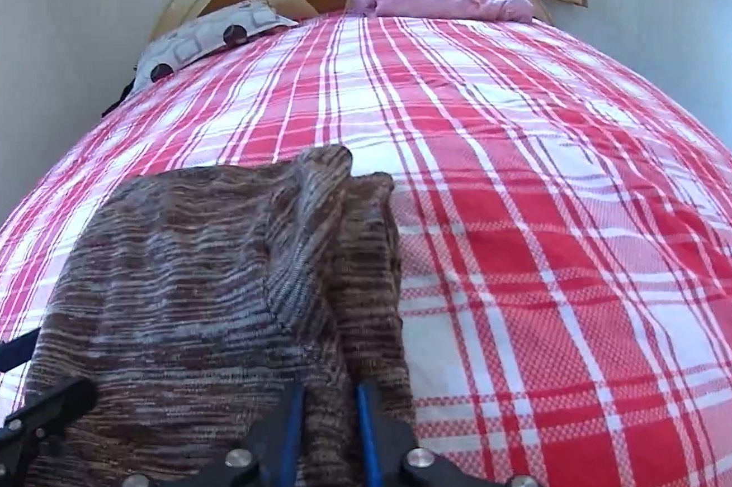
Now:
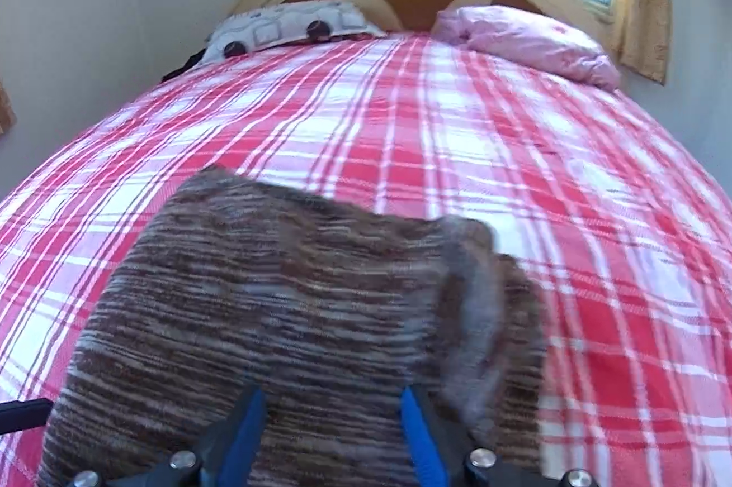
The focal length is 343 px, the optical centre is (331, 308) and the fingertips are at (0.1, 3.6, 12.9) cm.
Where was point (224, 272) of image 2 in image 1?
[132, 236]
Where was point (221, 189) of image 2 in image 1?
[134, 187]
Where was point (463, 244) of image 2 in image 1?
[308, 166]
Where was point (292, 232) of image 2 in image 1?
[178, 196]
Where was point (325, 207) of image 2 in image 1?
[207, 173]
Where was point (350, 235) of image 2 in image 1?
[222, 186]
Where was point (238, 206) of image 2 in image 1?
[144, 193]
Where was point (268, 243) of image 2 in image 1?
[160, 209]
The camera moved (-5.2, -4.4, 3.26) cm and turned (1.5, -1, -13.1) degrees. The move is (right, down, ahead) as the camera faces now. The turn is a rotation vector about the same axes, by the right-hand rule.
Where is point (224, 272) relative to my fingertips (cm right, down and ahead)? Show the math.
Same point in image 1: (132, 236)
Lens distortion: too large to triangulate
Estimated depth ≈ 14.4 cm
Right of the camera ≈ -4.7 cm
Down from the camera ≈ -1.5 cm
Offset = (right, down, depth) - fingertips = (-4.7, -1.5, 14.4) - (0.1, 3.6, 12.9) = (-4.8, -5.1, 1.5) cm
If I closed now, would that point be between the fingertips? no
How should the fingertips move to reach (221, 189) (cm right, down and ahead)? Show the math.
Same point in image 1: (134, 187)
Lens distortion: too large to triangulate
Estimated depth ≈ 18.0 cm
Right of the camera ≈ -6.3 cm
Down from the camera ≈ -6.8 cm
Offset = (right, down, depth) - fingertips = (-6.3, -6.8, 18.0) - (0.1, 3.6, 12.9) = (-6.4, -10.4, 5.1) cm
If I closed now, would that point be between the fingertips? no
